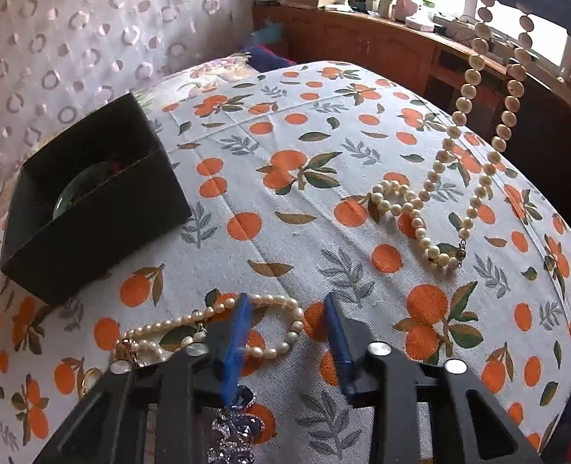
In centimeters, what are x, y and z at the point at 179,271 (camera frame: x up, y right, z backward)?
(-2.3, -6.2, -14.1)

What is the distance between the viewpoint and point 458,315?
0.393 ft

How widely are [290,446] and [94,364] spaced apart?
0.117 meters

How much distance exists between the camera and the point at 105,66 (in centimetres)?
119.0

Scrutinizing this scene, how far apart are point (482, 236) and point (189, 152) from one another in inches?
9.63

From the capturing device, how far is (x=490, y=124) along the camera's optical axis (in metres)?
0.794

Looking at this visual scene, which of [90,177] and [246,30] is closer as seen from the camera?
[90,177]

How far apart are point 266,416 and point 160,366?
2.31 inches

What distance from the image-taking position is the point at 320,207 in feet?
0.543

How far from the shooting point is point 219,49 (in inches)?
63.24

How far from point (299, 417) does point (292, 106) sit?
0.257 metres

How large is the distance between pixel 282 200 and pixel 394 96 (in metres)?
0.223

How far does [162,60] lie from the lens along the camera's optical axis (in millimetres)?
1443

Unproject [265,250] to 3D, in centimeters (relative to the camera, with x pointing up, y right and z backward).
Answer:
(-1.1, -1.2, -14.8)

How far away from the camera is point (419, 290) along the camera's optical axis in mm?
130

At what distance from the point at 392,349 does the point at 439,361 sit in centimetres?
6.5

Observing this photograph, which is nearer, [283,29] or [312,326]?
[312,326]

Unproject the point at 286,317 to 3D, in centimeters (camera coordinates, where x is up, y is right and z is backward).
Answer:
(-4.3, 0.0, -12.5)

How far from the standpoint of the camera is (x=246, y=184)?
179 mm

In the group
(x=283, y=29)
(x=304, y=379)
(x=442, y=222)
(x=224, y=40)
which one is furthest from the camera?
(x=224, y=40)

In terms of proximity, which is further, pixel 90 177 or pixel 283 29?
pixel 283 29

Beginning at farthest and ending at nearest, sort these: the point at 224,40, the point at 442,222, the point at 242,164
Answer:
1. the point at 224,40
2. the point at 242,164
3. the point at 442,222

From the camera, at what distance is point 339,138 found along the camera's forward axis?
0.209 metres
